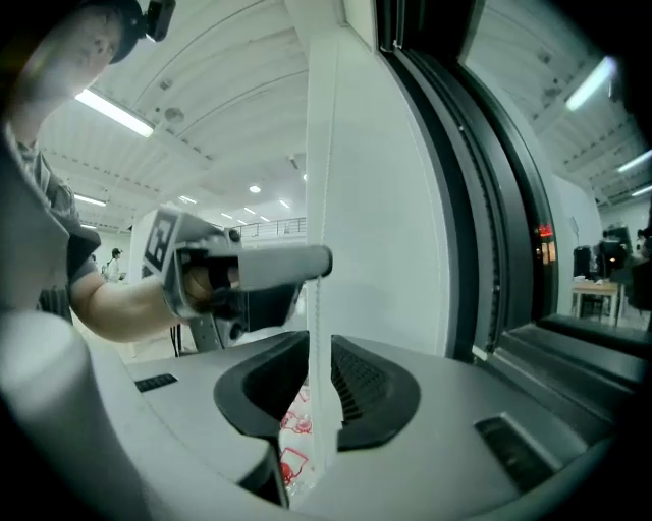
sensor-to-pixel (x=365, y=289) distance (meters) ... 0.240
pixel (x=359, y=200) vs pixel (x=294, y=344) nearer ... pixel (x=294, y=344)
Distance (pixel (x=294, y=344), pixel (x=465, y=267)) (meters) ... 0.252
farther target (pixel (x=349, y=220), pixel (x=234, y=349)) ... pixel (x=349, y=220)
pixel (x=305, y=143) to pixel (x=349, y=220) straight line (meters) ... 1.731
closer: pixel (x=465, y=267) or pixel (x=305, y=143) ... pixel (x=465, y=267)
